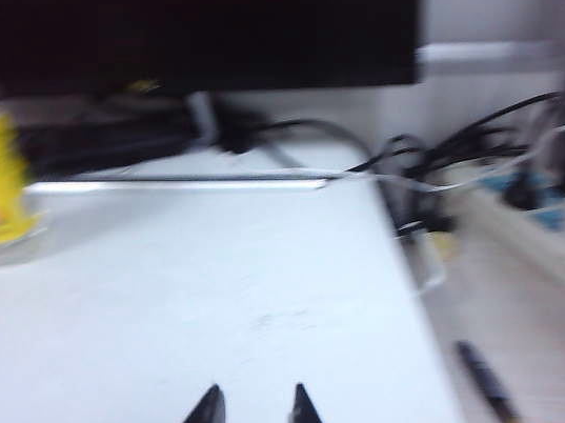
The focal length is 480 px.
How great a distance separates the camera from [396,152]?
560 mm

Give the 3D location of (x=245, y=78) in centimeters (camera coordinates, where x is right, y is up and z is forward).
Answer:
(-3.5, 12.8, 46.0)

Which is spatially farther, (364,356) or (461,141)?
(461,141)

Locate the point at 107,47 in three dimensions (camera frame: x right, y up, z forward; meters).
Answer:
(-0.164, 0.154, 0.459)

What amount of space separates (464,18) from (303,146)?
0.25m

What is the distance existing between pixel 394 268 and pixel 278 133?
0.29 meters

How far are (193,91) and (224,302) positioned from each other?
243 mm

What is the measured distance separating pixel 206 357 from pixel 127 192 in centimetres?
25.3

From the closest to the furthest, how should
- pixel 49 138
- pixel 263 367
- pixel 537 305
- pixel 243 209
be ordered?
pixel 263 367, pixel 537 305, pixel 243 209, pixel 49 138

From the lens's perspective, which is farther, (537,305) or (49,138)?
(49,138)

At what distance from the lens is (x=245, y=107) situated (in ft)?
1.86

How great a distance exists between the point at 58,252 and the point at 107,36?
207 mm

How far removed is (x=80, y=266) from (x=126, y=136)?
0.21 m

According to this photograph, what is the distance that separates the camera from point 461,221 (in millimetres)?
447

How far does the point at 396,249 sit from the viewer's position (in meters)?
0.35

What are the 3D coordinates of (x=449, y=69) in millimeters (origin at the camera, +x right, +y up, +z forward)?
(194, 165, 547)

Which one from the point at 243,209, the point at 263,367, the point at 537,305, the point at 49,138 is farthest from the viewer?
the point at 49,138

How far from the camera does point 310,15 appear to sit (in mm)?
426

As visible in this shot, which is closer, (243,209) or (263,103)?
(243,209)

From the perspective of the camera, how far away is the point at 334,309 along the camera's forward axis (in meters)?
0.30

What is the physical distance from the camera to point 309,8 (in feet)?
1.39

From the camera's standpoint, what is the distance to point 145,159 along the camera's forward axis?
0.53 metres

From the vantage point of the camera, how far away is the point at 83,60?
0.47 meters
